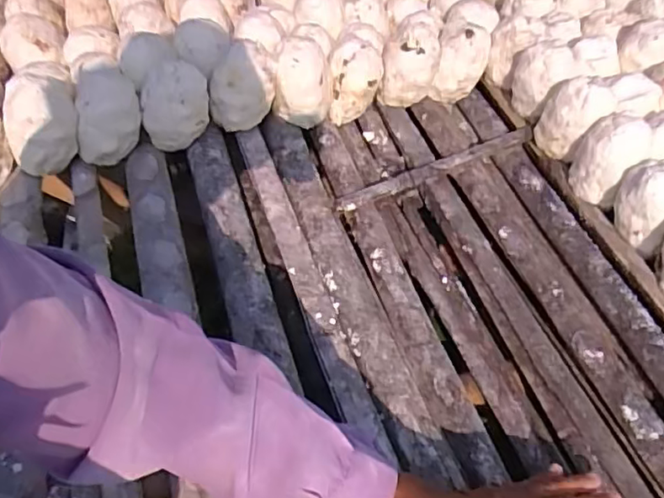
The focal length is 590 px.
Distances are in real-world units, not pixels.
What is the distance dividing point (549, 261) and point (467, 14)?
0.37 metres

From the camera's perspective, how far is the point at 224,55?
0.73 m

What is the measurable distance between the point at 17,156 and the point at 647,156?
730 mm

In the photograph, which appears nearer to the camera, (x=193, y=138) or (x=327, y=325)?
(x=327, y=325)

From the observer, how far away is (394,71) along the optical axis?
0.80 metres

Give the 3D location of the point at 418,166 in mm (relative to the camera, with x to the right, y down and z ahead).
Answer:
(110, -104, 756)

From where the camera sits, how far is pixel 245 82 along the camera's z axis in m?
0.71

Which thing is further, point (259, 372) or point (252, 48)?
point (252, 48)

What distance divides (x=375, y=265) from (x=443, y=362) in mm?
136

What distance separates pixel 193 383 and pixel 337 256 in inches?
12.38

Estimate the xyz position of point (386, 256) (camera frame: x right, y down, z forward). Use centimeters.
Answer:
(6.2, 0.8, 67.1)

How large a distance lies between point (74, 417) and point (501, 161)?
620 millimetres

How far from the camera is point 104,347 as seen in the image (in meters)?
0.31

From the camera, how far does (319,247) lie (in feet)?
2.15

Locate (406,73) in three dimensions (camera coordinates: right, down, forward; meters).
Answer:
(0.099, -0.234, 0.794)

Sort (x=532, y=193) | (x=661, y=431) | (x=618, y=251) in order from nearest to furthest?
(x=661, y=431) < (x=618, y=251) < (x=532, y=193)

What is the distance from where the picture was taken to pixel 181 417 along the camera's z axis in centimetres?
34.9

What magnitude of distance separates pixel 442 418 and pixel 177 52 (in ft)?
1.73

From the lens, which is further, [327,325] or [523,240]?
[523,240]

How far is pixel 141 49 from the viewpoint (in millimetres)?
709

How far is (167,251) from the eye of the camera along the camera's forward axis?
25.30 inches

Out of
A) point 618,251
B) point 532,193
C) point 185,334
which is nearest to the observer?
point 185,334

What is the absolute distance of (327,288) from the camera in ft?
2.06
